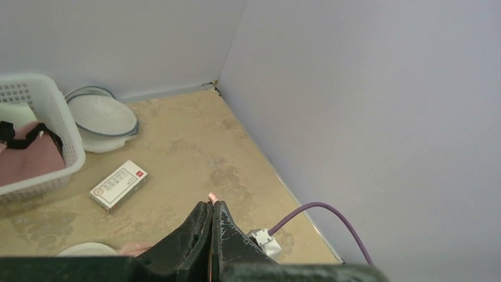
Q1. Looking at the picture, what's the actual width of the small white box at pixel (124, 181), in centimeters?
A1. 5.9 centimeters

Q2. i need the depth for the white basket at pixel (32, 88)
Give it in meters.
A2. 0.590 meters

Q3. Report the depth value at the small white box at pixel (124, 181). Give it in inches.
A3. 23.0 inches

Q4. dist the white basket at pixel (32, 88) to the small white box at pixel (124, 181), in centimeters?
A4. 27.9 centimeters

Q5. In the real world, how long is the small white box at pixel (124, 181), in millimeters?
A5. 109 millimeters

